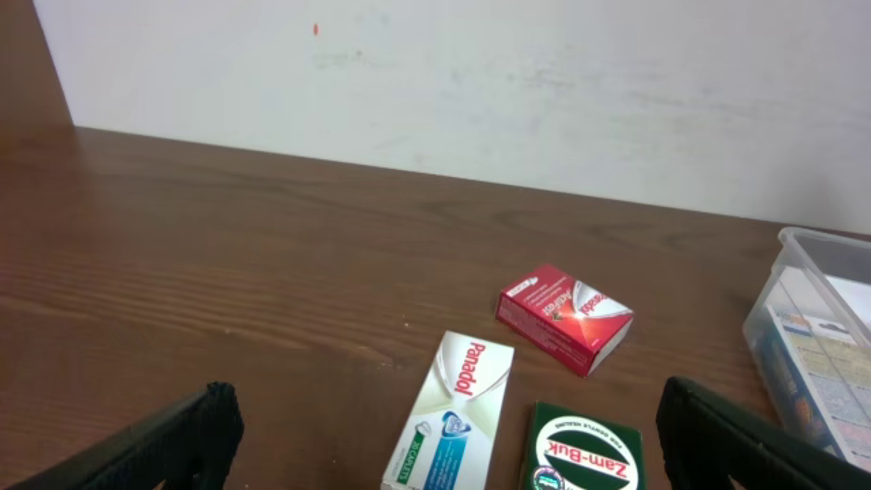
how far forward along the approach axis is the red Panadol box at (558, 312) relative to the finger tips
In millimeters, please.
about 215 millimeters
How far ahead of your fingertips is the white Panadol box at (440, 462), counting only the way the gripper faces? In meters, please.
about 0.087 meters
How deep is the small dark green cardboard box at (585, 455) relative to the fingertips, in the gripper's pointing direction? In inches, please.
about 3.9 inches
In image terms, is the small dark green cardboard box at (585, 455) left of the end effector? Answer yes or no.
no
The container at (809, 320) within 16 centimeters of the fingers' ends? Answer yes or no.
no
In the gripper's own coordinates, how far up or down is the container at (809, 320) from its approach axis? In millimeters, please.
down by 107 millimeters
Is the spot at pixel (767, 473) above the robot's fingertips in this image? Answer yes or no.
no
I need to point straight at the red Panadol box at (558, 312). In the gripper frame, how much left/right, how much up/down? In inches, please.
right by 3.7 inches, then down by 4.9 inches
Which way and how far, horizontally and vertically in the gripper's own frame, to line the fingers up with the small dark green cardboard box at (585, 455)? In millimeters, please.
right by 83 millimeters, then down by 141 millimeters
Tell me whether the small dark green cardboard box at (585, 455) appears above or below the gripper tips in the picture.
below
